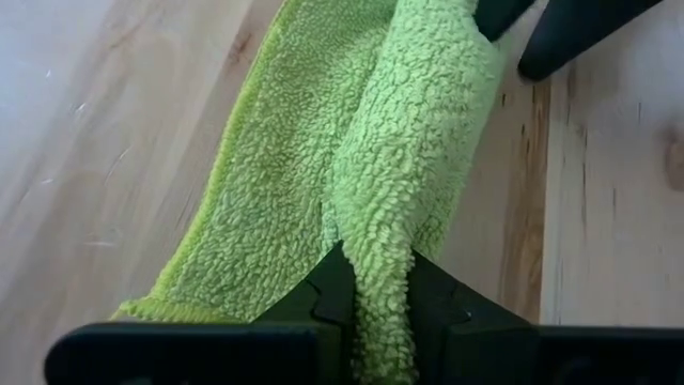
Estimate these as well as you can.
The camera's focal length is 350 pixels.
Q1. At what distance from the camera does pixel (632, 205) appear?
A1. ~12.0 cm

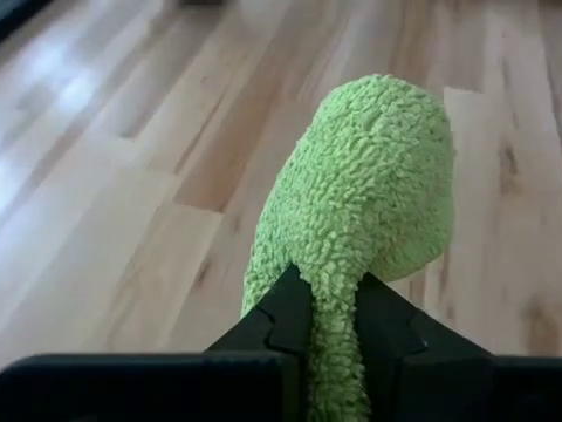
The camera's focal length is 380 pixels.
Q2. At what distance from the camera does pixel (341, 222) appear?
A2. ~9.3 cm

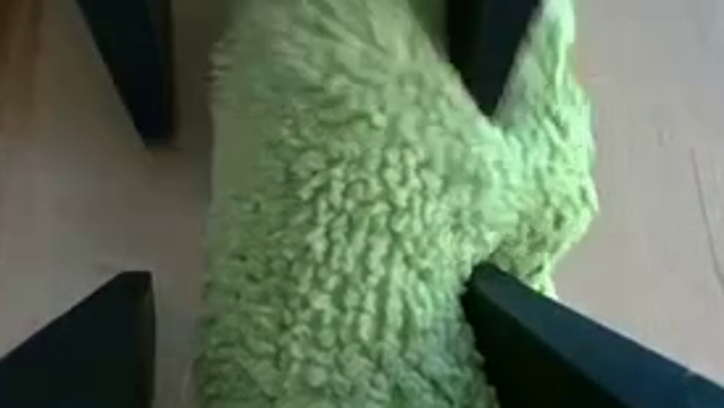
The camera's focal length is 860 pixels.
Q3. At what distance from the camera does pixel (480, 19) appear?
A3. ~9.6 cm

